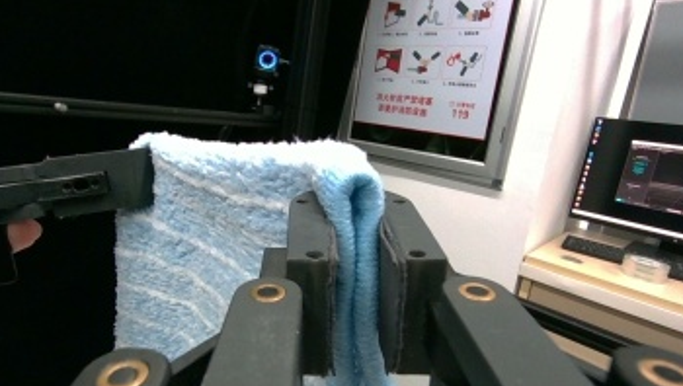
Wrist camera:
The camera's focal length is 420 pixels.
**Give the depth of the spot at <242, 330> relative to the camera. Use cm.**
About 6.0cm

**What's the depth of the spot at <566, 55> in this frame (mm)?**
About 1163mm

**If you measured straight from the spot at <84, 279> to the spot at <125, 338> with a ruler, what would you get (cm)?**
About 127.7cm

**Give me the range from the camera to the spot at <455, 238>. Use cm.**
About 138.0cm

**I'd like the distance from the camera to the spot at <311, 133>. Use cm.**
About 142.5cm

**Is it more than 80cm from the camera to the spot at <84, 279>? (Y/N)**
Y

